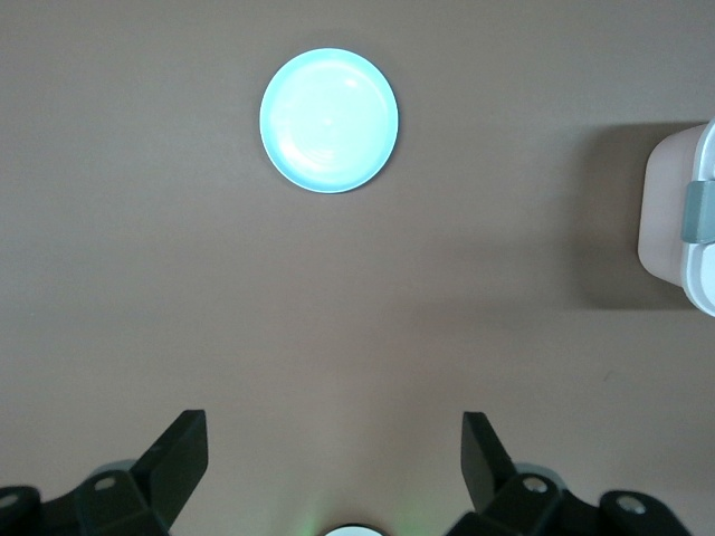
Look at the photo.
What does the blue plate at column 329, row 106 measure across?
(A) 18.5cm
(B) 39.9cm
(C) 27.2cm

A

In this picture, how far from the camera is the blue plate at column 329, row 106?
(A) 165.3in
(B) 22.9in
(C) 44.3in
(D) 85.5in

B

